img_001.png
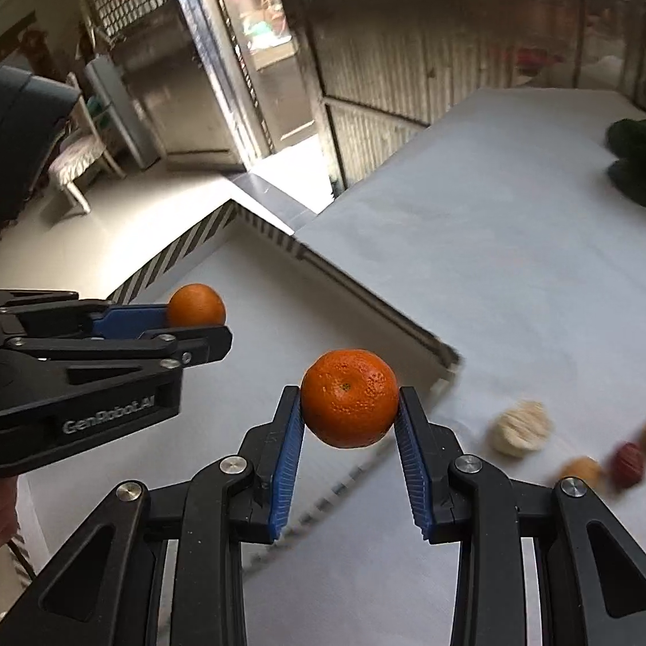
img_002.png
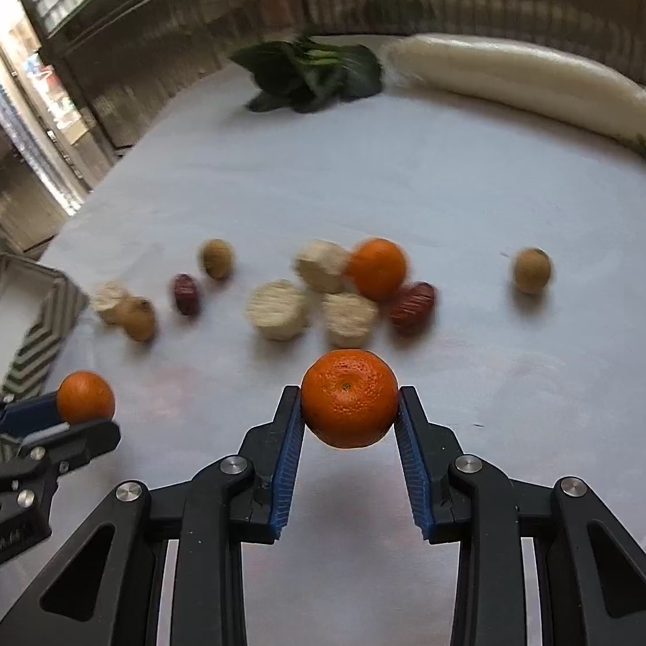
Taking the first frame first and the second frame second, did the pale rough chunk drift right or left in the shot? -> Left.
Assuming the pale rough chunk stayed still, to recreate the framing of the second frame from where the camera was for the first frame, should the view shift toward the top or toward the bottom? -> Toward the bottom.
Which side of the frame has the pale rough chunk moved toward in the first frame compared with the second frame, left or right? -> Right.
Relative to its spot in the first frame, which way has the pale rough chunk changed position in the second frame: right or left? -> Left.
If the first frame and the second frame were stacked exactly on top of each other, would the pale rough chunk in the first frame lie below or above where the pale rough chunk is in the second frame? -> Below.
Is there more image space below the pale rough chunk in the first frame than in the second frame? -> No.
